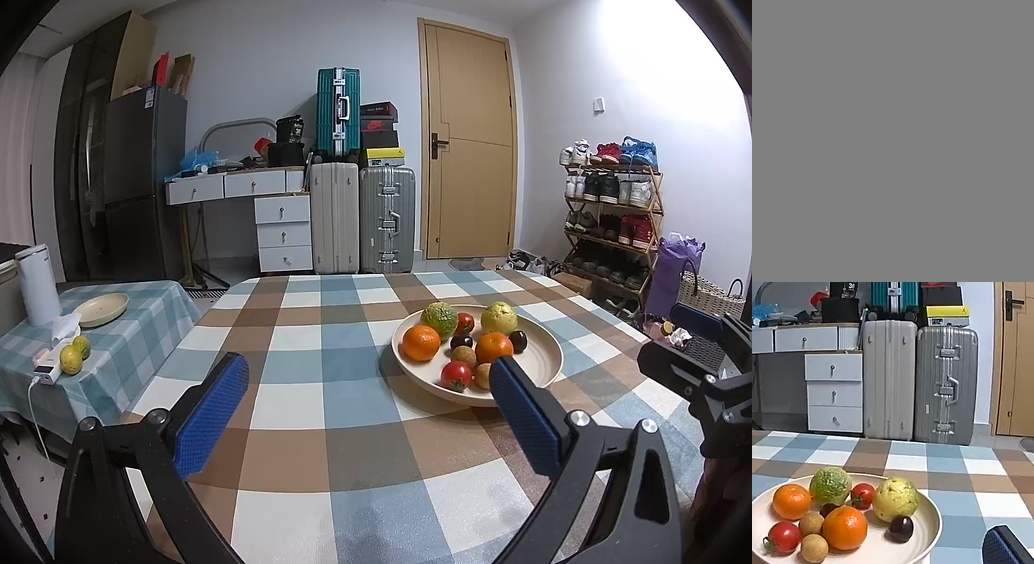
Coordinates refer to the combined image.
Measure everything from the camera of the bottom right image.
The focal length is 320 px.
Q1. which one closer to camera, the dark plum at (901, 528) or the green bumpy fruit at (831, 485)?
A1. dark plum

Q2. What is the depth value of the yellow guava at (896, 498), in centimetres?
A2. 31.6

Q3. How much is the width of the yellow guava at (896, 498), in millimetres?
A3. 49

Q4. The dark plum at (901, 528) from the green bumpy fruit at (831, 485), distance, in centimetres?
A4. 9.5

